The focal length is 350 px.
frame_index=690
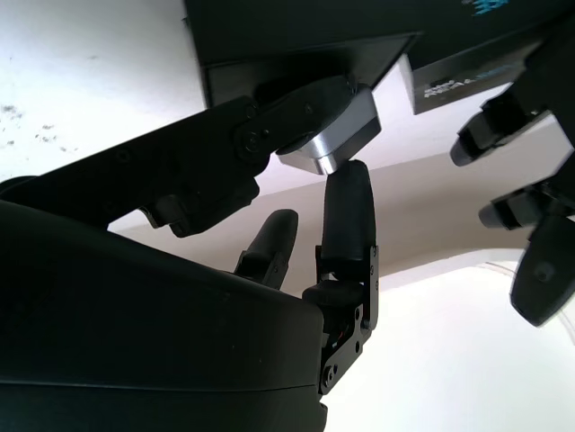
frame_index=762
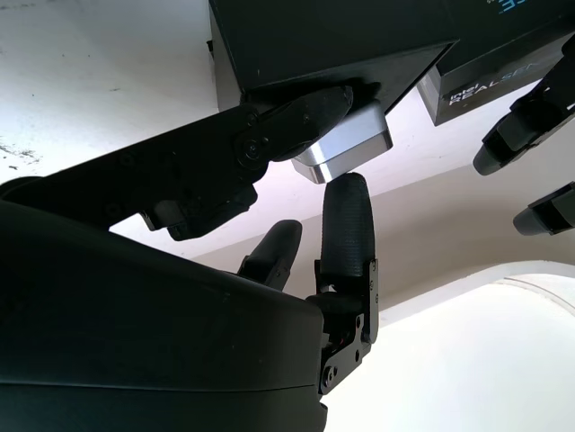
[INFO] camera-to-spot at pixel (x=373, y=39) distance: 12.4 cm
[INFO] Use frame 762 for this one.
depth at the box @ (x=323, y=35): 12.2 cm
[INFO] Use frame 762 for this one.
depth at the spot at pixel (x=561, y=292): 102.9 cm
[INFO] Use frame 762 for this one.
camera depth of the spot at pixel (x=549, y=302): 107.5 cm
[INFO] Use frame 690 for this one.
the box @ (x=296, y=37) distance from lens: 12.8 cm
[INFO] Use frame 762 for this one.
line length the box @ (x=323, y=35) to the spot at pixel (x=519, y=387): 130.6 cm
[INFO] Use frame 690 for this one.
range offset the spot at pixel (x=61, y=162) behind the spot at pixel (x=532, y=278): 9.6 cm
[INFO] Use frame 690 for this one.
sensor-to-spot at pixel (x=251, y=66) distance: 12.9 cm
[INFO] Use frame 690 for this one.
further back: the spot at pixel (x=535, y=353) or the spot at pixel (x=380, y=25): the spot at pixel (x=535, y=353)
